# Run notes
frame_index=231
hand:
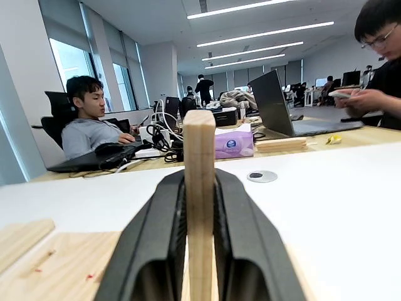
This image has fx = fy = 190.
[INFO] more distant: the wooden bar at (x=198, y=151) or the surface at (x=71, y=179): The surface at (x=71, y=179).
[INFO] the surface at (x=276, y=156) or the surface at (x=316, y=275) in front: The surface at (x=316, y=275).
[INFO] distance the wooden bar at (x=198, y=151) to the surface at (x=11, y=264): 308mm.
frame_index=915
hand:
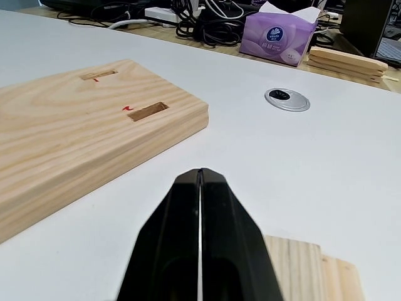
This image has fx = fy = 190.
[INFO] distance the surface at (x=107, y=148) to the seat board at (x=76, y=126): 35mm.
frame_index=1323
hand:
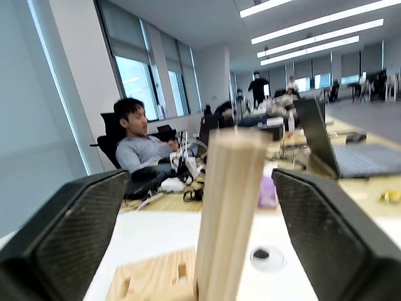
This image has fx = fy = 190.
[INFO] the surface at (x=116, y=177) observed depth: 87mm.
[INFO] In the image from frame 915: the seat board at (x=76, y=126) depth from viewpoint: 141mm.
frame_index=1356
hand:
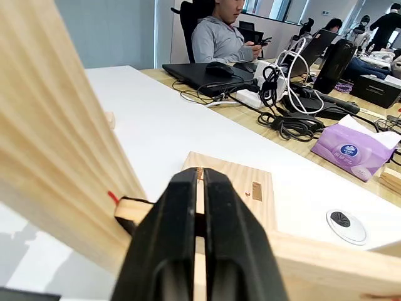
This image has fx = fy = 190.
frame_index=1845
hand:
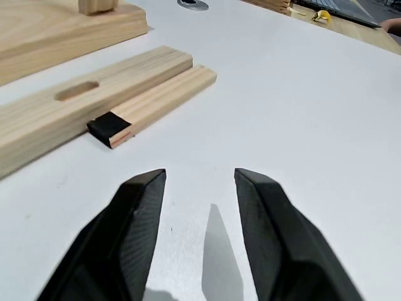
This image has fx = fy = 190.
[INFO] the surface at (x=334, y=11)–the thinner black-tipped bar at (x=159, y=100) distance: 660mm.
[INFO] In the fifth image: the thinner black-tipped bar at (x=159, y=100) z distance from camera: 168mm.
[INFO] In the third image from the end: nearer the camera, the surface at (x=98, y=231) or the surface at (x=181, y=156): The surface at (x=98, y=231).
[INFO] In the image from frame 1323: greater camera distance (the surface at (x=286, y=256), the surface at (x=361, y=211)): The surface at (x=286, y=256).
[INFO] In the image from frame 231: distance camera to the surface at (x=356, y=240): 194mm.
